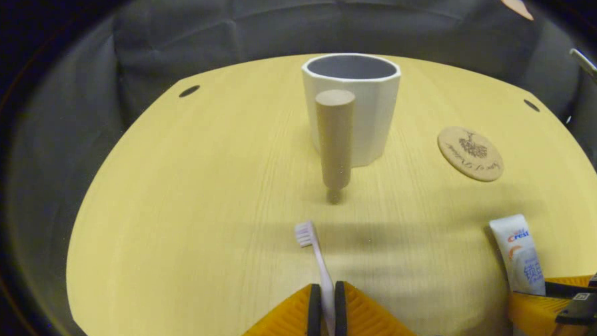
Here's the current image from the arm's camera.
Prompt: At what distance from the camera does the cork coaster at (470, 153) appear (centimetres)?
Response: 20.0

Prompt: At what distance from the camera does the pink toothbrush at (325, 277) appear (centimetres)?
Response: 13.6

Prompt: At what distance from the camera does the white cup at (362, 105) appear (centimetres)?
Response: 15.7

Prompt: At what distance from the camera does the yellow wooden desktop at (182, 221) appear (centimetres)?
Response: 19.6

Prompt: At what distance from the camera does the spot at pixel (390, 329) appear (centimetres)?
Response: 6.6

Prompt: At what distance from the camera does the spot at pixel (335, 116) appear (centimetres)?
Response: 11.9

